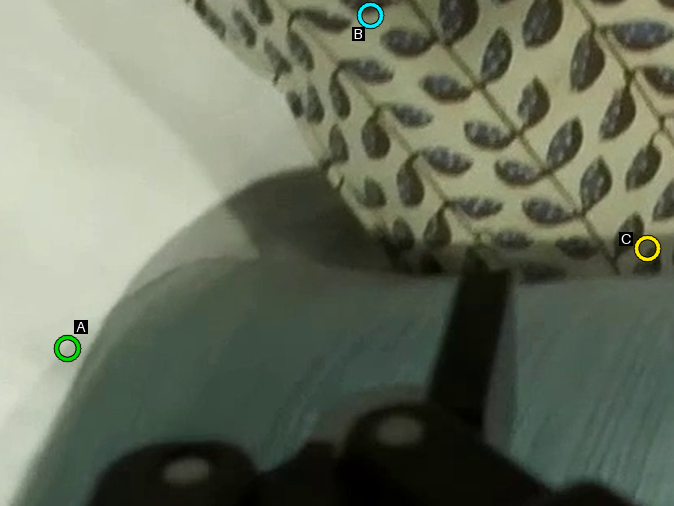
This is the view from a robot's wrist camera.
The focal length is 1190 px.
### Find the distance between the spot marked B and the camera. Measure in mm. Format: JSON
{"result_mm": 403}

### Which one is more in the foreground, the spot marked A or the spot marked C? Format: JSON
{"result": "spot marked C"}

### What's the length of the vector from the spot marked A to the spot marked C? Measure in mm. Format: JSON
{"result_mm": 265}

